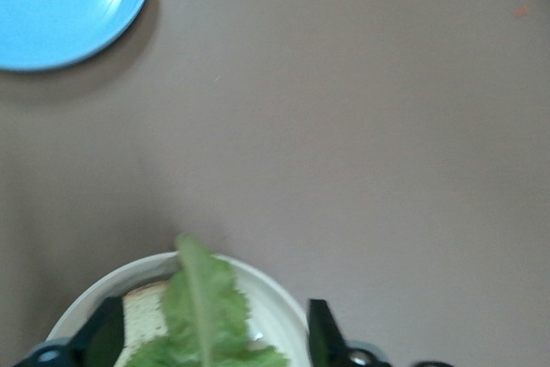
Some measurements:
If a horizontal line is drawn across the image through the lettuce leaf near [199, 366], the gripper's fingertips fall above it.
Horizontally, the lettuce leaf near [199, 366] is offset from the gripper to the left.
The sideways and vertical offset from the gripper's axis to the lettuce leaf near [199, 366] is 0.7 inches left and 2.7 inches down.
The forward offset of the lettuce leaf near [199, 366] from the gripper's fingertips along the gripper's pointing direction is 2.6 inches.
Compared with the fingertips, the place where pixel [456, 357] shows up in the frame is lower.
